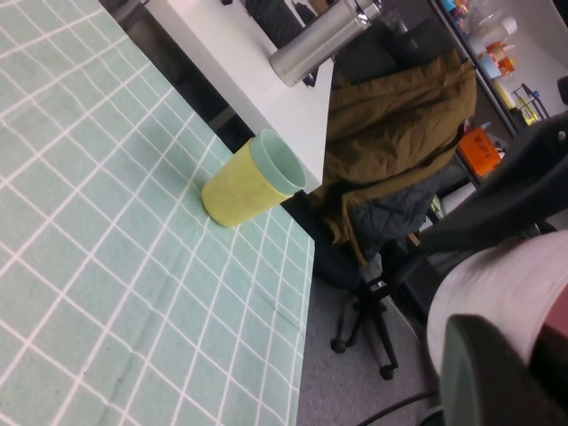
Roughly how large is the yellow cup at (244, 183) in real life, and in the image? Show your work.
Actual size ≈ 11.7 cm
Edge pixels: (205, 209), (293, 153)
Size in pixels = √((293 − 205)² + (209 − 153)²) = 104 px
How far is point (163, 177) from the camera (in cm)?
55.6
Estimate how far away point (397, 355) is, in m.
2.712
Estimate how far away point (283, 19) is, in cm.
138.0
